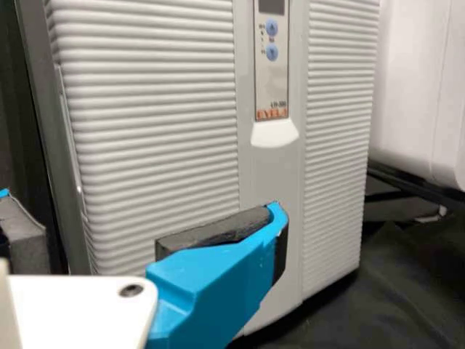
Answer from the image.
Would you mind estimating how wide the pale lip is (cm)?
Around 2.4 cm, I'd say.
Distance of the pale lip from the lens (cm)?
Approximately 28.0 cm.
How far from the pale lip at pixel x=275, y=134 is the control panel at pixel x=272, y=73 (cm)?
Roughly 5.0 cm.
